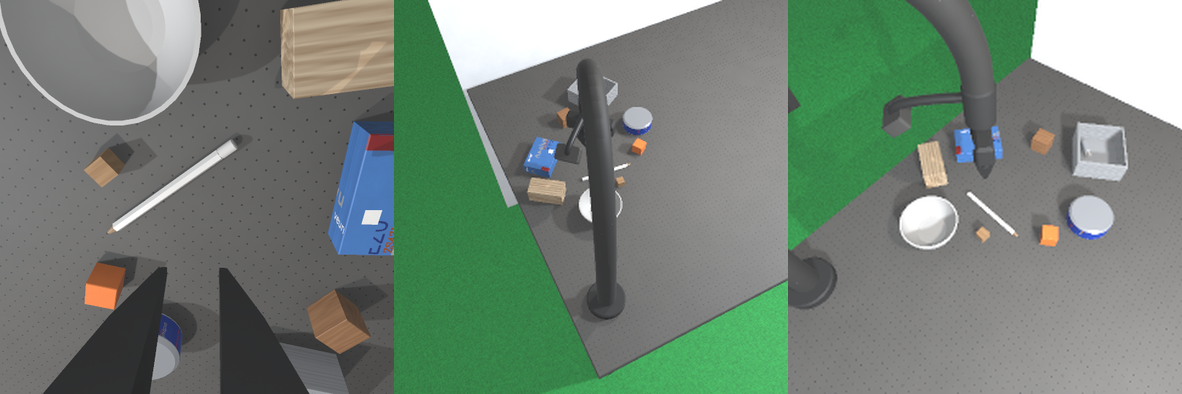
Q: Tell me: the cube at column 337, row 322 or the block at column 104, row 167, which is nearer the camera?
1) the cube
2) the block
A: 2
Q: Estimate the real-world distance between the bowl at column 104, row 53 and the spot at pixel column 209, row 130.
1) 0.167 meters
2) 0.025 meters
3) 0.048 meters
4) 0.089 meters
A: 4
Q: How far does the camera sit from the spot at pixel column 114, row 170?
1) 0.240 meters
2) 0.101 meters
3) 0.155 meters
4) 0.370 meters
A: 1
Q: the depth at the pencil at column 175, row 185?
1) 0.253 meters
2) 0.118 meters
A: 1
